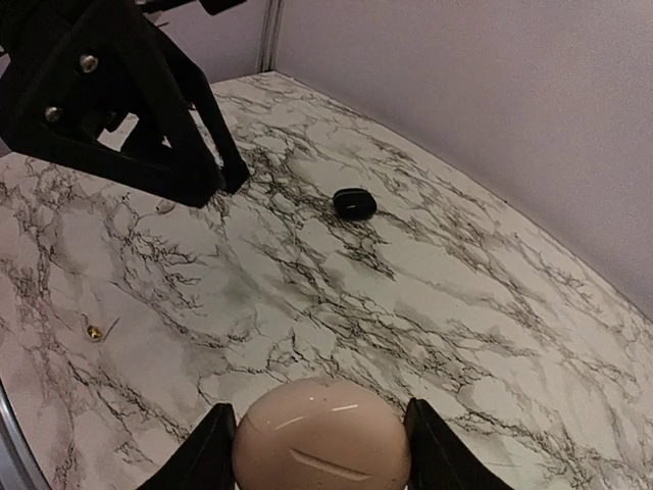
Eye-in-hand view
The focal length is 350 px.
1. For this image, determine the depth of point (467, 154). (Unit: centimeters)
about 60.2 cm
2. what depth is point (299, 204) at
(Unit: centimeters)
about 44.1 cm
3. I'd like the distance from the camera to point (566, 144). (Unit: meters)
about 0.467 m
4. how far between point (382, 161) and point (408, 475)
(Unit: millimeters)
about 526 mm
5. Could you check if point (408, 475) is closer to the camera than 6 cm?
no
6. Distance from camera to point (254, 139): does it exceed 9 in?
yes
